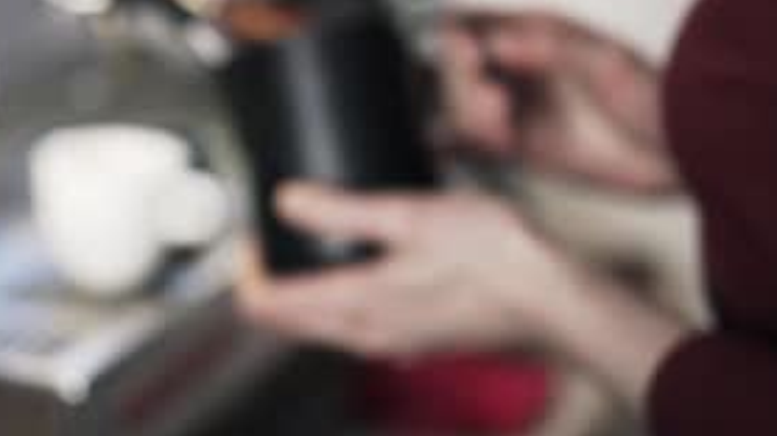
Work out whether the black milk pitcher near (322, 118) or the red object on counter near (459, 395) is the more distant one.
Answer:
The red object on counter is deeper.
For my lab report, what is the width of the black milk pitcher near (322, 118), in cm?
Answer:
I'd say 8.8 centimeters.
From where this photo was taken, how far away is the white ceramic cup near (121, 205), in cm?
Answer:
Around 185.4 centimeters.
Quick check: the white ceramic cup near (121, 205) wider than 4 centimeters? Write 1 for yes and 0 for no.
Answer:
1
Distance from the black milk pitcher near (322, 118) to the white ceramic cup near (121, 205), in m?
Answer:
Just about 0.186 meters.
